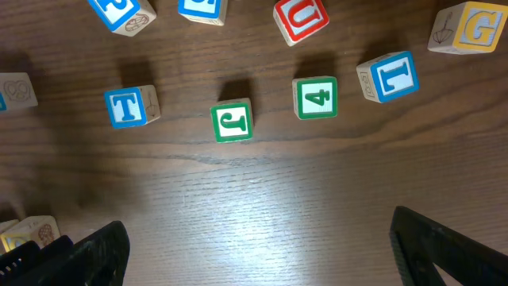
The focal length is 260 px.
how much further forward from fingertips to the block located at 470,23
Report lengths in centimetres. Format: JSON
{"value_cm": 13}
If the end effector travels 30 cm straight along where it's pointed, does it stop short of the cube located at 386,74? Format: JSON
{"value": false}
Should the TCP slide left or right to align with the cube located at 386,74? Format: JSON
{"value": "right"}
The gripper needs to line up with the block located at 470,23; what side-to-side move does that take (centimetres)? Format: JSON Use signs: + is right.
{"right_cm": 15}
